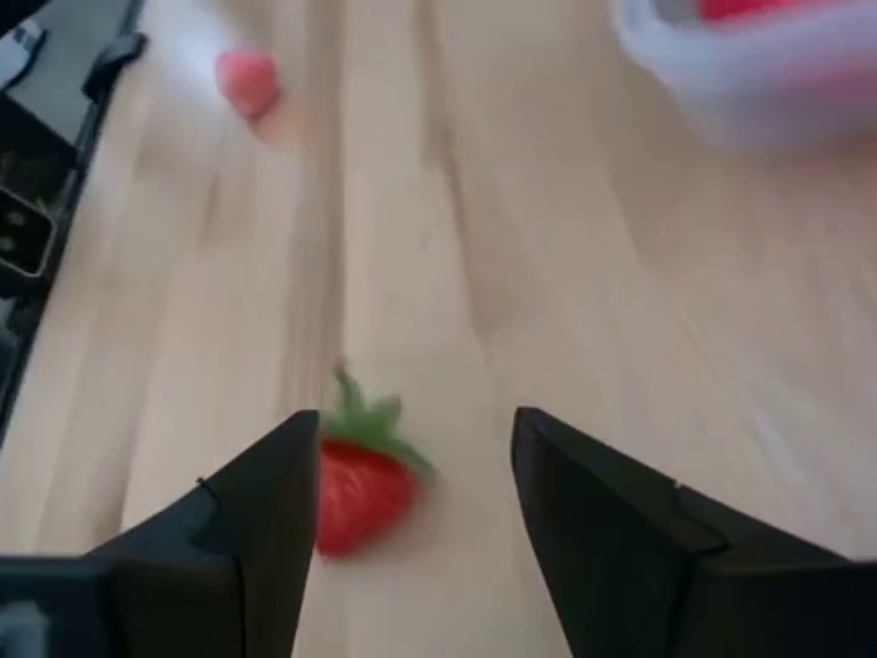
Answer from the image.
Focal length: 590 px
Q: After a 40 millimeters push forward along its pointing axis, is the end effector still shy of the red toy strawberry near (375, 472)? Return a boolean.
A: False
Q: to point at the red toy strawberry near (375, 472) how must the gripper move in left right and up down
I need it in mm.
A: left by 7 and down by 27
